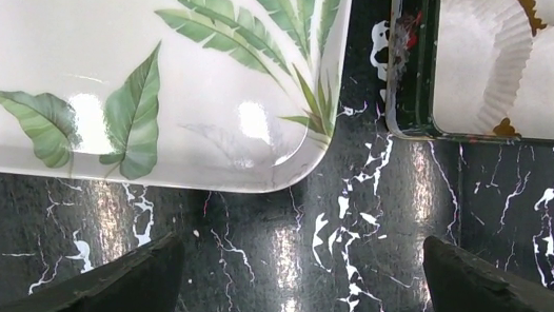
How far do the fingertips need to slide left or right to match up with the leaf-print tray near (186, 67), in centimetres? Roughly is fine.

7 centimetres to the left

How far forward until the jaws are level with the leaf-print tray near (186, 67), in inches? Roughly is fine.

5 inches

